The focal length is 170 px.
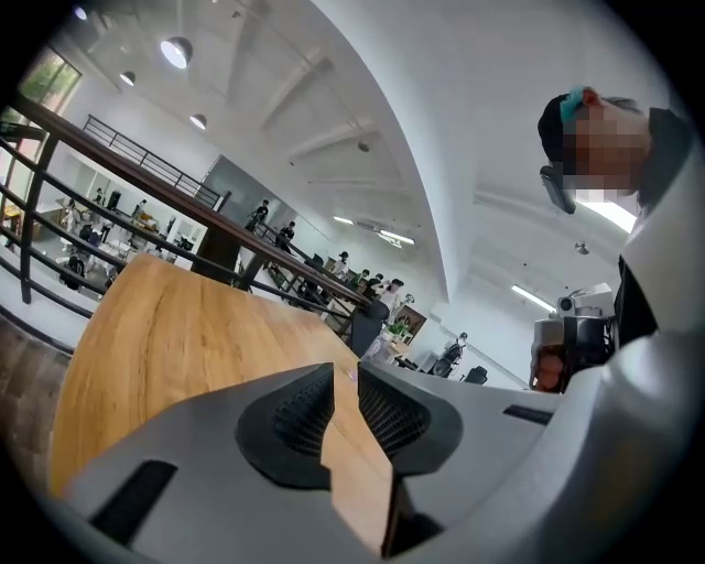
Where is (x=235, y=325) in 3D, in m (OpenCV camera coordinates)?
(-0.362, 0.131, 0.457)

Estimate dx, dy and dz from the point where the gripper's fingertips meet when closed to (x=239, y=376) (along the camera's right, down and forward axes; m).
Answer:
(-0.261, 0.158, 0.202)

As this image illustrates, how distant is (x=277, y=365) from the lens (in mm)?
439

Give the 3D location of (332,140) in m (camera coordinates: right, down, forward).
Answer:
(-0.417, -3.295, 3.121)

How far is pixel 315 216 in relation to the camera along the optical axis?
6294mm

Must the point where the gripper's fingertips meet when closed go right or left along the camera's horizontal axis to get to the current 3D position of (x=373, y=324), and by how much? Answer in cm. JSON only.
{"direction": "right", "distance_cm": 21.8}

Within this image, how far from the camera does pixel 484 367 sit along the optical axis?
335.6 cm

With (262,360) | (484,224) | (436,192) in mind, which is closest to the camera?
(262,360)

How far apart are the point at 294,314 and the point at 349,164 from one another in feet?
13.687

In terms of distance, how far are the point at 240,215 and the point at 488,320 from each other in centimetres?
863.0

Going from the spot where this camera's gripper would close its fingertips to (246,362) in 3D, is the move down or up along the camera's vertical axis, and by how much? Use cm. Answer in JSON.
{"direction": "down", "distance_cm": 14.9}

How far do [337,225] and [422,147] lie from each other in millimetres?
5607

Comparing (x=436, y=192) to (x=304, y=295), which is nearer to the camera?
(x=436, y=192)

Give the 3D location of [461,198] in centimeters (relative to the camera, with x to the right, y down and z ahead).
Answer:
(163.1, -125.8, 204.3)

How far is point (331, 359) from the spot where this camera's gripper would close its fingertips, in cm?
62.8

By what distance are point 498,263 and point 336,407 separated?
4.526 meters

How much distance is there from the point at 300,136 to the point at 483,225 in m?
4.881

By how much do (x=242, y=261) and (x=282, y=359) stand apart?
510.8 centimetres

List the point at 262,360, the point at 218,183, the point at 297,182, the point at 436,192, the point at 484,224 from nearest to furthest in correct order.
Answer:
the point at 262,360 < the point at 436,192 < the point at 484,224 < the point at 218,183 < the point at 297,182

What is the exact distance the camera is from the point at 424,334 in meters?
4.470

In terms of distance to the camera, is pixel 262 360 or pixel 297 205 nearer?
pixel 262 360

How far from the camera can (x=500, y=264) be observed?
313.1cm

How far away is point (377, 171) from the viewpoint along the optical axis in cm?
333.5

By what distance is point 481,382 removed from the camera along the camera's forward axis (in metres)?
3.005

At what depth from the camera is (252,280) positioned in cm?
82.1

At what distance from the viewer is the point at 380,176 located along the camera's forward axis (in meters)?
3.436

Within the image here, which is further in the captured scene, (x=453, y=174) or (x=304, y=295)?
(x=304, y=295)
